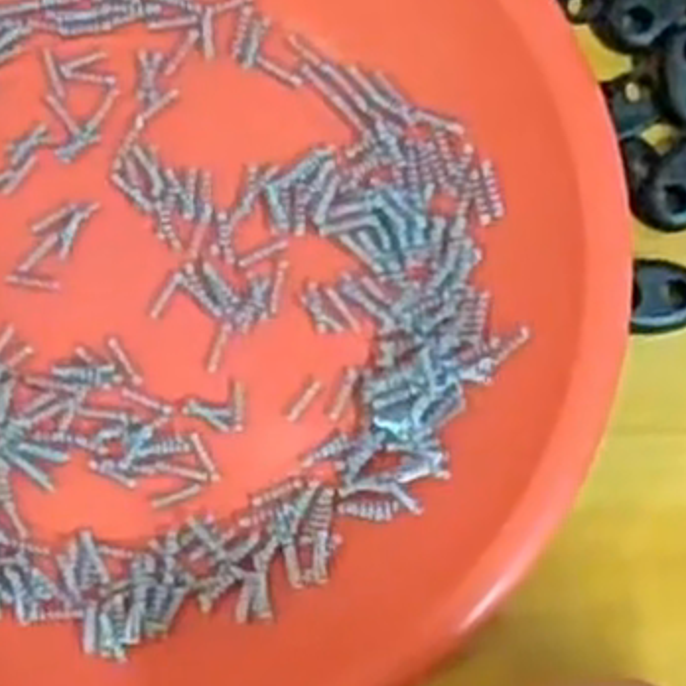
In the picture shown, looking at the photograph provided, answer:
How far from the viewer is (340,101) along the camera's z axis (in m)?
0.31

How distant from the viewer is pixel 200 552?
28.8 centimetres

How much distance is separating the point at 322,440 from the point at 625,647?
74 mm

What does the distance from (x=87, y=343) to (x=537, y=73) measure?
10.5 centimetres

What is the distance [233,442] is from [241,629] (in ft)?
0.13

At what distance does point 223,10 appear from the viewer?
1.015ft

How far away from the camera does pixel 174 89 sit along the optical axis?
30.5cm

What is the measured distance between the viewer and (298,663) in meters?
0.27

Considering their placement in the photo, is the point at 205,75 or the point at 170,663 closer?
the point at 170,663

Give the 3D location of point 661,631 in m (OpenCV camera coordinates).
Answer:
(0.064, 0.059, 0.294)

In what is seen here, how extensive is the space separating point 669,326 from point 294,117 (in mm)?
89

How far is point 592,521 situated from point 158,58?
0.438 ft

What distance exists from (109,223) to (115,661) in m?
0.09

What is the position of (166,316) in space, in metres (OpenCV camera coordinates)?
(-0.037, -0.006, 0.297)

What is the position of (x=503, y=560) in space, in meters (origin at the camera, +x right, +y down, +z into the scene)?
(0.031, 0.042, 0.275)

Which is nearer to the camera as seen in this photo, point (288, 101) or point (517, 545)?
point (517, 545)

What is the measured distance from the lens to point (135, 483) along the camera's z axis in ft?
0.95

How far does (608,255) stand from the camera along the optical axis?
279 millimetres

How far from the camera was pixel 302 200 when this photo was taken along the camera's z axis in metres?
0.30

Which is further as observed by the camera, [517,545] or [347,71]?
[347,71]

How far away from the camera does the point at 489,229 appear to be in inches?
11.60
